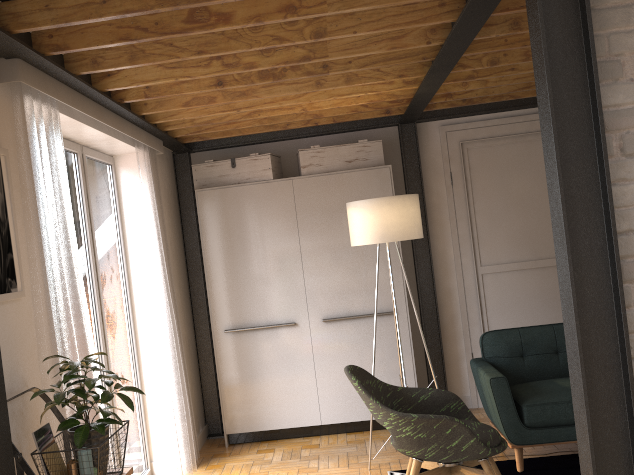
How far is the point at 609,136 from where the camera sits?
2586 millimetres

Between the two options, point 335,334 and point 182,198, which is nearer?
point 335,334

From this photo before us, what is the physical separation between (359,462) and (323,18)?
10.4 feet

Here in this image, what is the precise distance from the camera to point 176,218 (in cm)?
706

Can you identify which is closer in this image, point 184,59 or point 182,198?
point 184,59

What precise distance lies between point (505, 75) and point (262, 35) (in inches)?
87.0

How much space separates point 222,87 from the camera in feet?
15.7

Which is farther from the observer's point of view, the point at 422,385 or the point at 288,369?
the point at 422,385

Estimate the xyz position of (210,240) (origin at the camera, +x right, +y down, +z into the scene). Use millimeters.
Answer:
(-820, 23, 6771)

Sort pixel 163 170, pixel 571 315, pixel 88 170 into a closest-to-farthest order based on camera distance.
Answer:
pixel 571 315 → pixel 88 170 → pixel 163 170

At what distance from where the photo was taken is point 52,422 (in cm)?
346

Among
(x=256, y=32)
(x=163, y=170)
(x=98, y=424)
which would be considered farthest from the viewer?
(x=163, y=170)

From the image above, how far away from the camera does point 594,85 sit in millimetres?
2497

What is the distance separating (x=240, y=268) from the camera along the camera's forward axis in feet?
22.2

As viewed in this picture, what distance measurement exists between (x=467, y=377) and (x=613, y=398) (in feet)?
15.8

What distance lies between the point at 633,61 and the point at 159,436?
4.45 metres

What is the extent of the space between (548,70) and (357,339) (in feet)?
14.6

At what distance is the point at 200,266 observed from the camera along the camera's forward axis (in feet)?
23.6

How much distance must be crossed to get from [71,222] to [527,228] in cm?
436

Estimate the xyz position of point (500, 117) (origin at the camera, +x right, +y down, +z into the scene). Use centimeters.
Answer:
(147, -97, 731)

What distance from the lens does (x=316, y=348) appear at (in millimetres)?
6752

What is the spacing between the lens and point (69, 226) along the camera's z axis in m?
3.94

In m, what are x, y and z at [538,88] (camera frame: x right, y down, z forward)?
(0.63, -0.42, 2.59)
